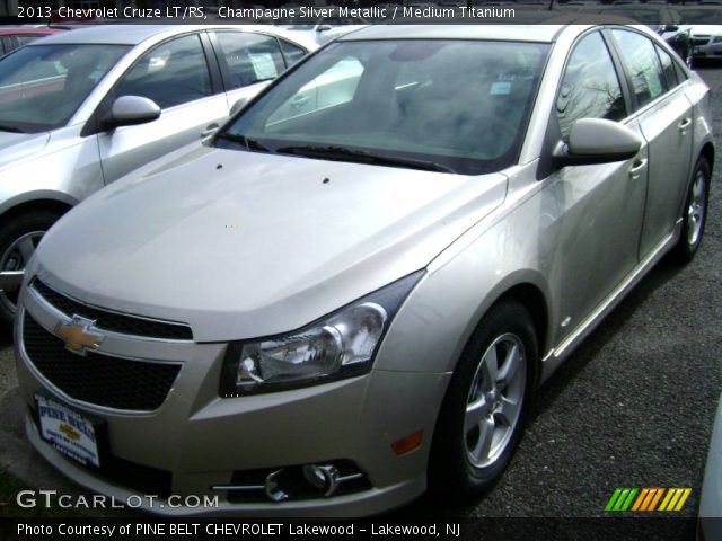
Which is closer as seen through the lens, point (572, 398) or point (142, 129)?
point (572, 398)

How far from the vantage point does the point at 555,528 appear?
259 cm

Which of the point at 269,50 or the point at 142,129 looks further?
the point at 269,50

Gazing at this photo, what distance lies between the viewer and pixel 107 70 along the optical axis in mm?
4762

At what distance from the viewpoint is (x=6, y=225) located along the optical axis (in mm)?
3932

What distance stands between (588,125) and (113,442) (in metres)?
2.07

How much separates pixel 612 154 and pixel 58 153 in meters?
2.98

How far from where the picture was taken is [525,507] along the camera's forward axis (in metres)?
2.69

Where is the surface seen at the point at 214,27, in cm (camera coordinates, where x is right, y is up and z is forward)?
(-106, 176, 549)

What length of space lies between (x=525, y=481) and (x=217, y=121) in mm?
3364

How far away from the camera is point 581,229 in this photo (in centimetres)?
312

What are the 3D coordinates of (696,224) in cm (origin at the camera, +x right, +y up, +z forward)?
(219, 30, 495)

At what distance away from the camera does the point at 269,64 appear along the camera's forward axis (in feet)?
19.2

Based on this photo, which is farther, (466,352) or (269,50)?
(269,50)

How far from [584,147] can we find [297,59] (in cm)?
363

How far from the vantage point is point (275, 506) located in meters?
2.29

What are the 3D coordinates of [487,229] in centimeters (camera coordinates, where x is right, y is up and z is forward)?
(44, 14, 263)

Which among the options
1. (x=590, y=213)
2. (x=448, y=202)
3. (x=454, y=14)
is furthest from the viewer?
(x=454, y=14)

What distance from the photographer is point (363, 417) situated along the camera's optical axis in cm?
221

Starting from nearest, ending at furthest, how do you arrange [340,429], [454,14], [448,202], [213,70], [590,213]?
[340,429], [448,202], [590,213], [454,14], [213,70]

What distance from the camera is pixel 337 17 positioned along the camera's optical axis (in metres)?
14.8

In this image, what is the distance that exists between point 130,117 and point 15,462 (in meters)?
2.18

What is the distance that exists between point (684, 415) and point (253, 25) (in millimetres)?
4269
